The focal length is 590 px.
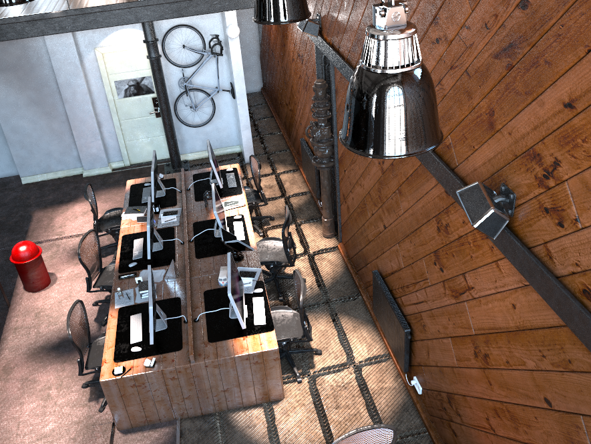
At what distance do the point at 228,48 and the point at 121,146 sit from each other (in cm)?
280

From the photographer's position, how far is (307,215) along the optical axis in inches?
364

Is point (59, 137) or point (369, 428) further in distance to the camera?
point (59, 137)

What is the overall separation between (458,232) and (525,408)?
126 centimetres

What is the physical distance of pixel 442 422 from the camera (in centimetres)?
551

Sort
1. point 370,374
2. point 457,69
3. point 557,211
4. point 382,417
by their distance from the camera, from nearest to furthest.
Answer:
point 557,211 → point 457,69 → point 382,417 → point 370,374

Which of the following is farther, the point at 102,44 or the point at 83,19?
the point at 102,44

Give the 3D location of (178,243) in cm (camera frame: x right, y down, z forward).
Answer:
(-149, 27, 756)

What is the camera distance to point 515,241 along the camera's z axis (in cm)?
345

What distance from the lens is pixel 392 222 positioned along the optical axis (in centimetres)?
590

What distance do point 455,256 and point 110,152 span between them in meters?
8.15

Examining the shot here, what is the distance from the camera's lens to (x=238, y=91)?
10.2 meters

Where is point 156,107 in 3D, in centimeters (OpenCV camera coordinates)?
(-252, -207, 1071)

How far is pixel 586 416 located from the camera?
3.16 m

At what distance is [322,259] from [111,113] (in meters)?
5.00

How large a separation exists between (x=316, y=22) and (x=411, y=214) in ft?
10.5

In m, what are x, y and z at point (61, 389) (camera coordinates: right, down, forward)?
(-2.60, 1.86, 6.62)

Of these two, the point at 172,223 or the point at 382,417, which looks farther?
the point at 172,223

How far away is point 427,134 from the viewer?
2428mm

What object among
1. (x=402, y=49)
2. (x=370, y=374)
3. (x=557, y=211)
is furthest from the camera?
(x=370, y=374)

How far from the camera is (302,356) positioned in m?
6.78

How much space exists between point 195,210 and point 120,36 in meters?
3.80

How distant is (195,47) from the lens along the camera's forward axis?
10.2m
